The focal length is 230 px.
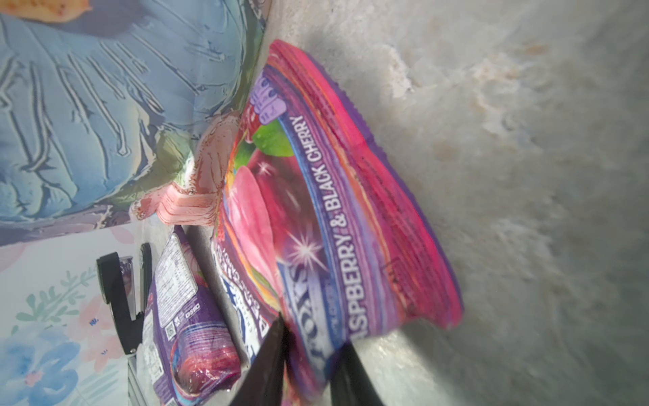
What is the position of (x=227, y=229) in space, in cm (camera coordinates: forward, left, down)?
(10.6, 3.7, 1.1)

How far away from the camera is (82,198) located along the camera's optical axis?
0.391ft

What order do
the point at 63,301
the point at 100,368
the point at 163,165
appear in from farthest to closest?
1. the point at 100,368
2. the point at 63,301
3. the point at 163,165

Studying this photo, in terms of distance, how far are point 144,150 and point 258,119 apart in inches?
2.76

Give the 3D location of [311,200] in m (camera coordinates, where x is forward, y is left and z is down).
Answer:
(0.076, -0.001, -0.001)

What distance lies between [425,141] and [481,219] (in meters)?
0.034

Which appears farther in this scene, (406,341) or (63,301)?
(63,301)

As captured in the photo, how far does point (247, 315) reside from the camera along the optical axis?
11.6 cm

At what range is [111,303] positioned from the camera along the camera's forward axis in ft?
1.099

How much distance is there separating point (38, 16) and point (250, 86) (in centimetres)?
10.6

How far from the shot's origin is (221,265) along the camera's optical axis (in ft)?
0.411

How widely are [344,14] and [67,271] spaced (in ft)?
1.980

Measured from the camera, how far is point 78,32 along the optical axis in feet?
0.281

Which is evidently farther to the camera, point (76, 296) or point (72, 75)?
point (76, 296)

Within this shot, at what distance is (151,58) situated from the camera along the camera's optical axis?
0.104 m

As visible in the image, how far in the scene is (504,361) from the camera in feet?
0.246

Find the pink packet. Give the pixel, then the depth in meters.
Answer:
(316,211), 0.075 meters

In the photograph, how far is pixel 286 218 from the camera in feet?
0.256
